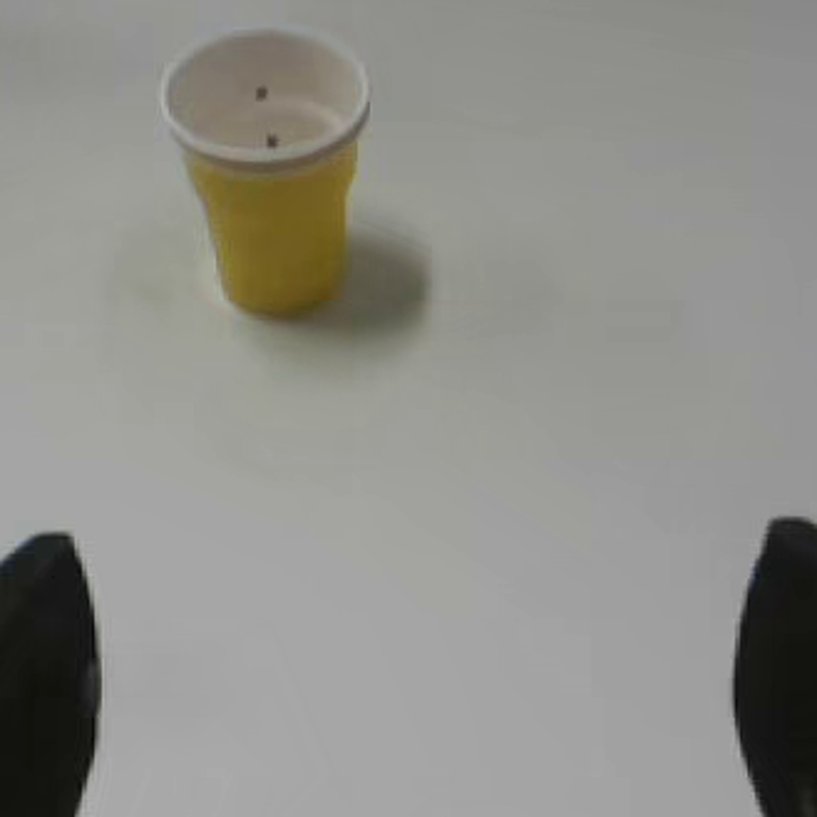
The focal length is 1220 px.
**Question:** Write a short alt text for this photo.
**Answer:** A yellow cup with a white rim and pale inside stands on a plain, light surface, with dark gripper fingers at the lower edges.

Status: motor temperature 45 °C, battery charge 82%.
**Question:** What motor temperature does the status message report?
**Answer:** The reported motor temperature is 45 °C.

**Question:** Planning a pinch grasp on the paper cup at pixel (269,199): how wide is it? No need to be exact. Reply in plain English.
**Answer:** The real width of the paper cup at pixel (269,199) is roughly 0.06 m.

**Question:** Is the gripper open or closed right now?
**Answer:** The gripper is open, with its two dark fingers spread wide apart.

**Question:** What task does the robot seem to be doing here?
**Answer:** It may be about to pick up the cup, though the photo alone doesn't make the task certain.

